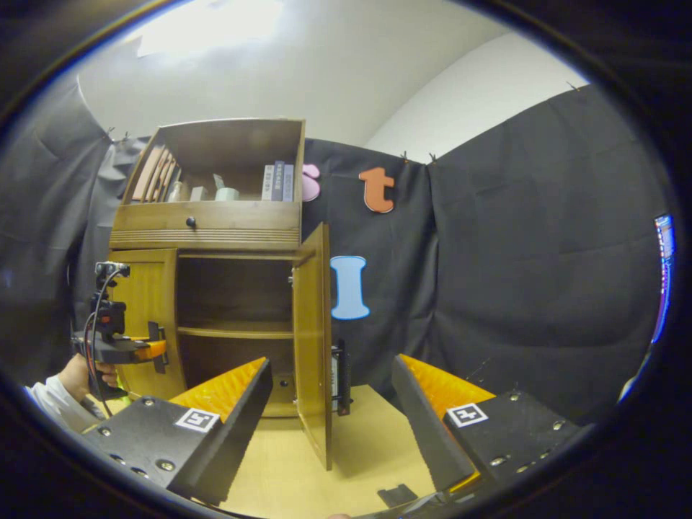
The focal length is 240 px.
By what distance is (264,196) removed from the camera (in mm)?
744

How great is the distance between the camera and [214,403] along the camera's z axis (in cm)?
8.0

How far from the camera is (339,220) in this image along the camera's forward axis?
1040 mm

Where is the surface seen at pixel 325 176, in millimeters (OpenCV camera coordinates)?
(-96, -465, 1079)

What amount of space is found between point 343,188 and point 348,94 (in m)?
1.51

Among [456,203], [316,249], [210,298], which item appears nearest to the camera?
[316,249]

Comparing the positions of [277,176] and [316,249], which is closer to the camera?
[316,249]

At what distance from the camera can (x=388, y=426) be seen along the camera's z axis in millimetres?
518

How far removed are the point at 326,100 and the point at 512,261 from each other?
215.6 cm

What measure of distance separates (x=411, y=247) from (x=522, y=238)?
1.733ft

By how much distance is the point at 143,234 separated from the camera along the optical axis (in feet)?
1.35

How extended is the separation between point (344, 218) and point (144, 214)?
2.676 ft

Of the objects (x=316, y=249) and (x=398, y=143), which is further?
(x=398, y=143)

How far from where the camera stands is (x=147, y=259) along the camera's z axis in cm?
39.7

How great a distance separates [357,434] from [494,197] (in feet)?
3.79

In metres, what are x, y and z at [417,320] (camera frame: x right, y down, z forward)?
(0.344, 0.324, 1.026)

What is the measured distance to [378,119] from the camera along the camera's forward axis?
2030 mm

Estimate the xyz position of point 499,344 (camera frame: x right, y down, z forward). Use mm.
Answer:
(614, 373, 711)

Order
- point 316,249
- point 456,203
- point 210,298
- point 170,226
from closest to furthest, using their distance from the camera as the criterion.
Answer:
point 316,249, point 170,226, point 210,298, point 456,203

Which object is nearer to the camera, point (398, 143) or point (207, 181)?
point (207, 181)

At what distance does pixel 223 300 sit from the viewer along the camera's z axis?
73.2cm

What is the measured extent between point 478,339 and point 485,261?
372 mm

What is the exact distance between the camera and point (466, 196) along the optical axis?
101.9 centimetres
